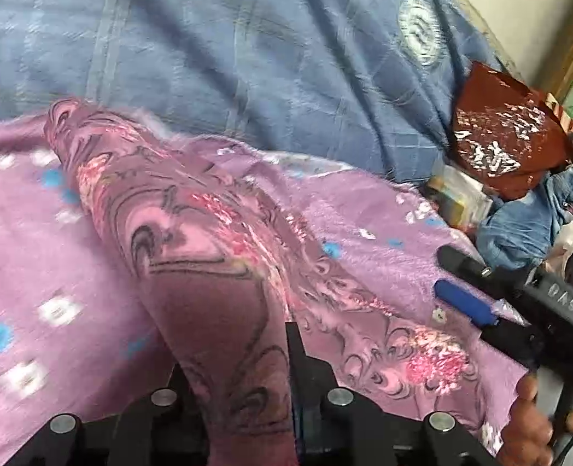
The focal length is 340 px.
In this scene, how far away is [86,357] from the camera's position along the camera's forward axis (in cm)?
16.2

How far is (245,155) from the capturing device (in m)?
0.338

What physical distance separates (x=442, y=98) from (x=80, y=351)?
655 millimetres

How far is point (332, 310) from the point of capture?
0.233m

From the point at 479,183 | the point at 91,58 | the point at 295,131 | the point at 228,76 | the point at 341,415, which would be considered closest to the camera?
the point at 341,415

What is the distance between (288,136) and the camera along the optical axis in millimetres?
395

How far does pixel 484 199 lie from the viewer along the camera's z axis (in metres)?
0.545

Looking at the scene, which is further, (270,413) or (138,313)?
(138,313)

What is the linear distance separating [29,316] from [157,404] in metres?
0.157

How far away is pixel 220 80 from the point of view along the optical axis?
1.053ft

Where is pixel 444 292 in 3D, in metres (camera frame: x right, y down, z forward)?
(0.133, 0.048, 0.256)

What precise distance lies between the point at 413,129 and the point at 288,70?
0.282 metres

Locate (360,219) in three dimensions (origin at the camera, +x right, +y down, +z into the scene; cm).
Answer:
(8.8, -1.6, 39.3)

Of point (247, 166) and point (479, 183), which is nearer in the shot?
point (247, 166)

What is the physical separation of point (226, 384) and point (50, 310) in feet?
0.515

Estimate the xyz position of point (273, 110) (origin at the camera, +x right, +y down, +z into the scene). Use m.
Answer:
(-0.013, -0.141, 0.369)

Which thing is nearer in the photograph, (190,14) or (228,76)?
(190,14)

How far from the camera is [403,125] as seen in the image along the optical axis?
1.704ft

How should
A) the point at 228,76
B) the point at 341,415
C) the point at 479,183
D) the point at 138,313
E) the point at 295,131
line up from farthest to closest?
the point at 479,183 → the point at 295,131 → the point at 228,76 → the point at 138,313 → the point at 341,415

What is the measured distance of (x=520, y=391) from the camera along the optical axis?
0.179 m

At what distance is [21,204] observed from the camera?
21.4 cm

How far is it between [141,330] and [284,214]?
16.1 centimetres

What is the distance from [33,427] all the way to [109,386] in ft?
0.174
